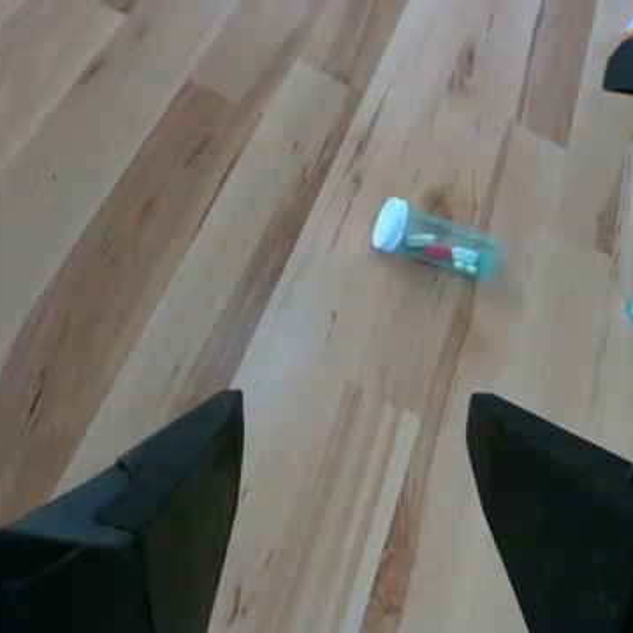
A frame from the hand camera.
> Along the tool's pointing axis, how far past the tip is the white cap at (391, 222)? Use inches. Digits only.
7.2
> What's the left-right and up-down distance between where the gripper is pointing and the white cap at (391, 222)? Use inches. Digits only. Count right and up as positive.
[1.0, 0.2]
